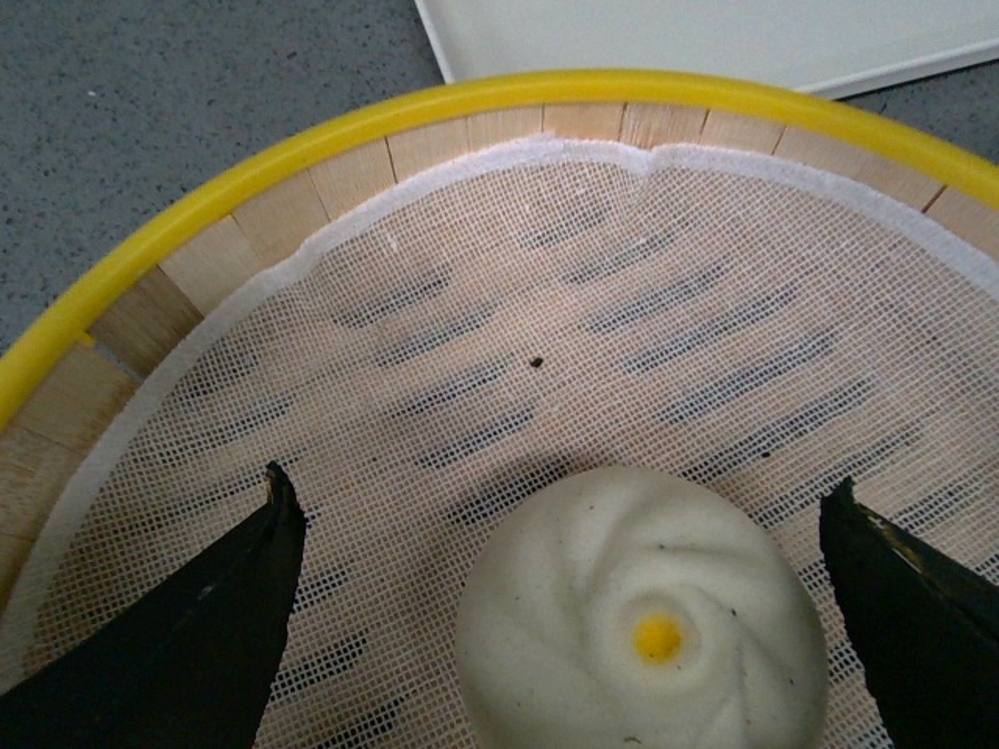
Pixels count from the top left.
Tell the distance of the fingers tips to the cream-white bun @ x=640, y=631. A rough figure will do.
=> 3 cm
